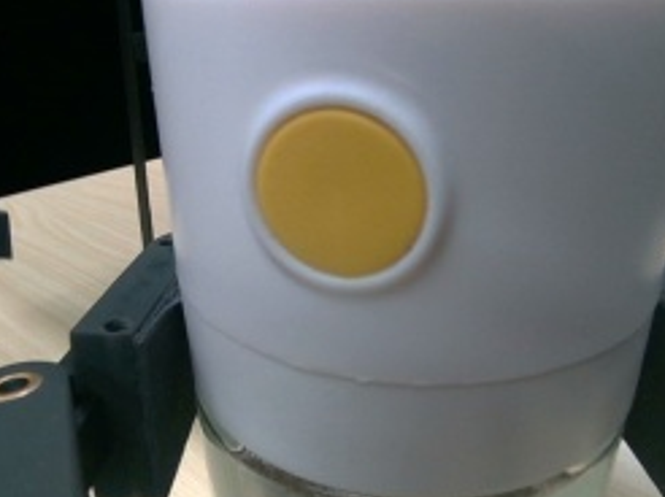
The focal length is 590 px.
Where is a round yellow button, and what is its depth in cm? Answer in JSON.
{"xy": [339, 176], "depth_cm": 5.4}
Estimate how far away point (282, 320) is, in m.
0.063
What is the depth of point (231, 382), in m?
0.071
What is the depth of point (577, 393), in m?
0.067
